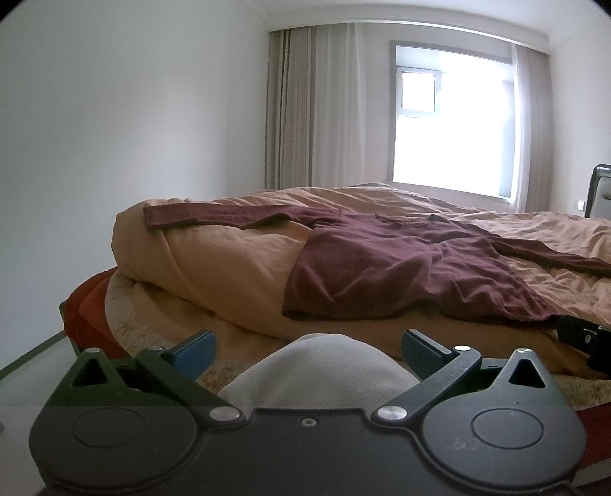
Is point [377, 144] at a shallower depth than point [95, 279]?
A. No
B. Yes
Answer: A
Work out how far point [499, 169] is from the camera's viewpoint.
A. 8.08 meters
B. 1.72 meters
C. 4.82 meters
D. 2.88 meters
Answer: D
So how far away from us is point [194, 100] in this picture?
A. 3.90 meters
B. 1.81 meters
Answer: B
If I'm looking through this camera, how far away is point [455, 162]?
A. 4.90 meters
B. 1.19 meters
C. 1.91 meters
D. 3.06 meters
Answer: D
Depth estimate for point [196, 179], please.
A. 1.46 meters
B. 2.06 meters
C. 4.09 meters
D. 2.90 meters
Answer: B
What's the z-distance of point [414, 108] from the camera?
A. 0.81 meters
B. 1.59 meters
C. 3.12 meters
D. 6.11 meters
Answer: C
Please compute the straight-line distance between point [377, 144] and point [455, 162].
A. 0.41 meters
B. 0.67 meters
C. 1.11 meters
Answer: C
